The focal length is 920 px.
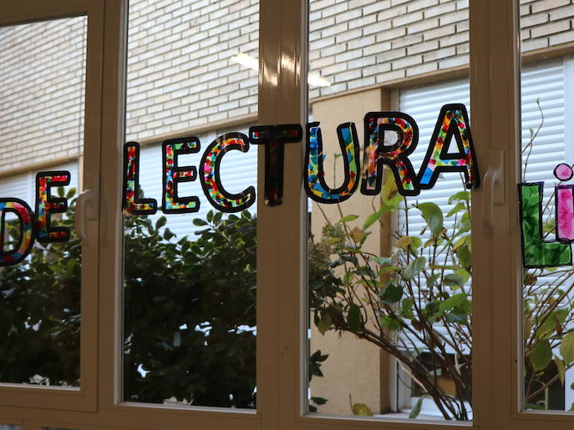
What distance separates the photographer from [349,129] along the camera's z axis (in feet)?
9.35

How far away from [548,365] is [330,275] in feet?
2.43

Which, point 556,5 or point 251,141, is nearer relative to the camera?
point 556,5

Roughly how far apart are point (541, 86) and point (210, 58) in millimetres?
1165

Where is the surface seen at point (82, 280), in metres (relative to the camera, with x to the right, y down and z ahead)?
(-0.71, 0.23, 3.32)

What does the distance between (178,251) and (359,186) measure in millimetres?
727

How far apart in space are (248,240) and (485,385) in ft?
3.01

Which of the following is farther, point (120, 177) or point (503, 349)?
point (120, 177)

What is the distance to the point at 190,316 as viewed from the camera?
318 cm

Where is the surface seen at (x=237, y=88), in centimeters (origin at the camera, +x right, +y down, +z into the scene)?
(-16, -42, 309)

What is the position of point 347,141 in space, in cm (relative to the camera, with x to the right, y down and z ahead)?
(19, -23, 285)

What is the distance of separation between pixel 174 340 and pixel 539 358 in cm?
128

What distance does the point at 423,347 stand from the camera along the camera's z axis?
8.98 feet

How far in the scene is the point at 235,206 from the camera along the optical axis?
306 cm

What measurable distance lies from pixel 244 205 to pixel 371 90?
1.88 feet

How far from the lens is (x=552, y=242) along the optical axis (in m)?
2.50

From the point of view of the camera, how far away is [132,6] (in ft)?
11.0

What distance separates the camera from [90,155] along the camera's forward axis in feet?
10.9

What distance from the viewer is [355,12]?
2.88 metres

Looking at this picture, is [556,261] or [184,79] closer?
[556,261]

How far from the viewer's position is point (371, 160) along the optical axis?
110 inches
